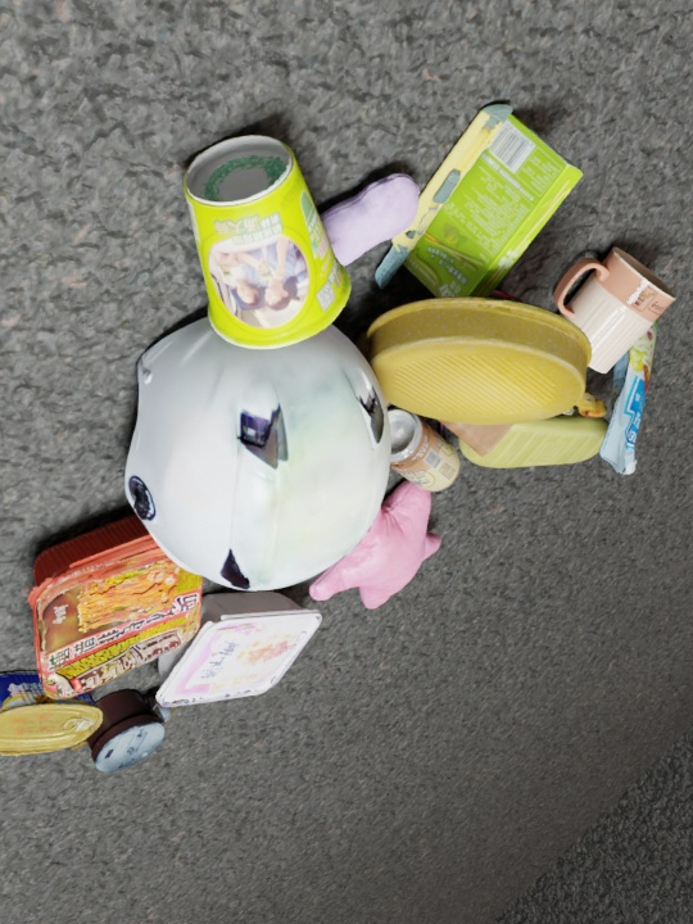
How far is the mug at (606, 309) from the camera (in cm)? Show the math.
Edge pixels: (666, 286), (590, 367)
Real size ≈ 11.6 cm
Size in pixels = sqrt((666 - 590)^2 + (367 - 286)^2) = 111 px
Focal length ≈ 1180 px
Distance from the camera = focal length * real size / size in pixels = 1180 * 11.6 / 111 = 123.3 cm
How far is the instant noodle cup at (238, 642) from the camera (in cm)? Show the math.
Edge pixels: (158, 705), (321, 614)
Real size ≈ 20.3 cm
Size in pixels = sqrt((321 - 158)^2 + (705 - 614)^2) = 187 px
Distance from the camera = focal length * real size / size in pixels = 1180 * 20.3 / 187 = 128.1 cm
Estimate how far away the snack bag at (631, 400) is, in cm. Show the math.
Edge pixels: (649, 328), (626, 475)
Real size ≈ 16.4 cm
Size in pixels = sqrt((649 - 626)^2 + (475 - 328)^2) = 149 px
Distance from the camera = focal length * real size / size in pixels = 1180 * 16.4 / 149 = 129.9 cm
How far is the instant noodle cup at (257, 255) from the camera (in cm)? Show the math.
Edge pixels: (210, 146), (299, 342)
Real size ≈ 15.6 cm
Size in pixels = sqrt((299 - 210)^2 + (342 - 146)^2) = 215 px
Distance from the camera = focal length * real size / size in pixels = 1180 * 15.6 / 215 = 85.6 cm
